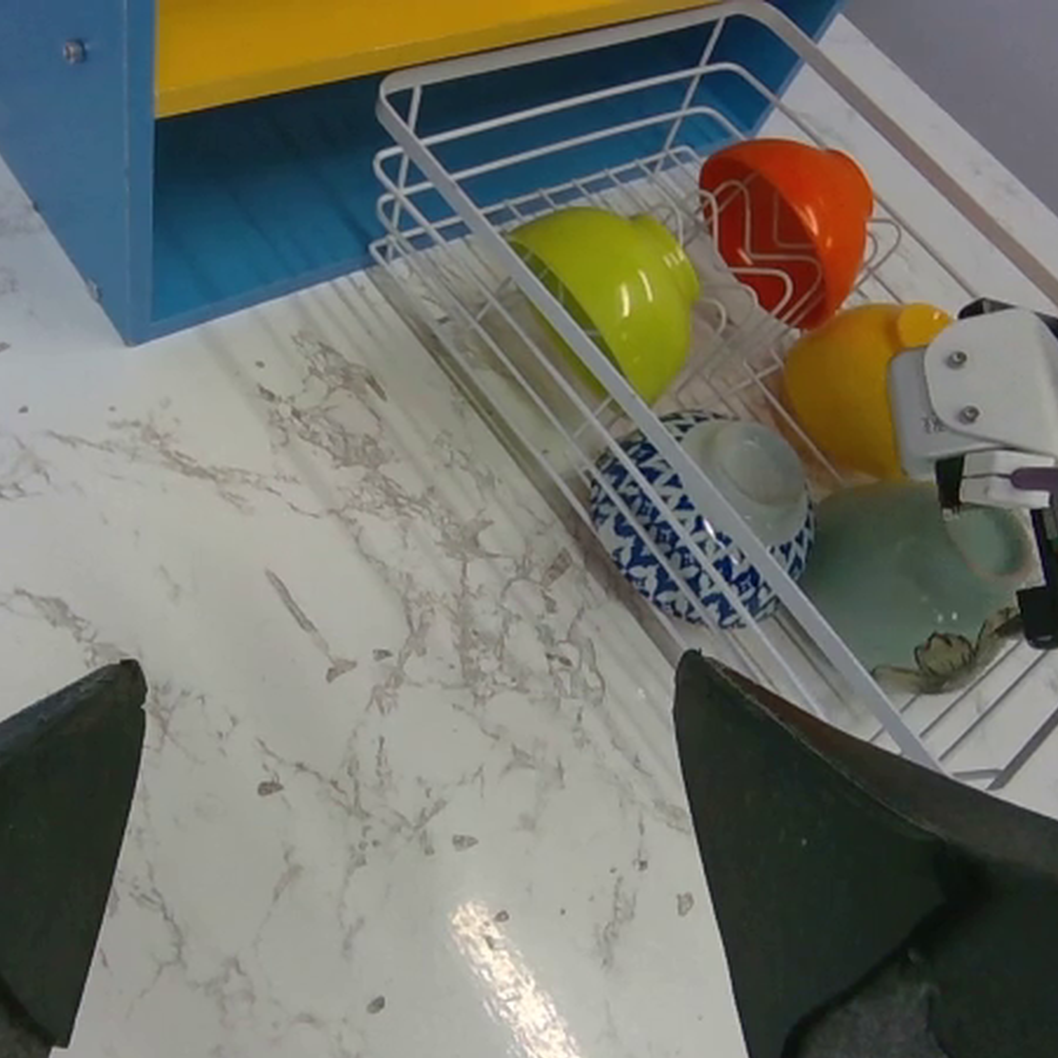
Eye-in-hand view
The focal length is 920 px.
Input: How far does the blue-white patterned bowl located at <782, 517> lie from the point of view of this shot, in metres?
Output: It's about 0.422 metres away.
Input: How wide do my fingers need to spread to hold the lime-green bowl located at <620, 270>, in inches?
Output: I'd estimate 3.5 inches.
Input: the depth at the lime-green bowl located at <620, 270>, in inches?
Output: About 16.2 inches.
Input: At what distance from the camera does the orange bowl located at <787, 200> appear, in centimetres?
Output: The depth is 46.2 centimetres.
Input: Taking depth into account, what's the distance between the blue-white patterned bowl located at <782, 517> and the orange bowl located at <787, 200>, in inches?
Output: Estimated: 6.6 inches.
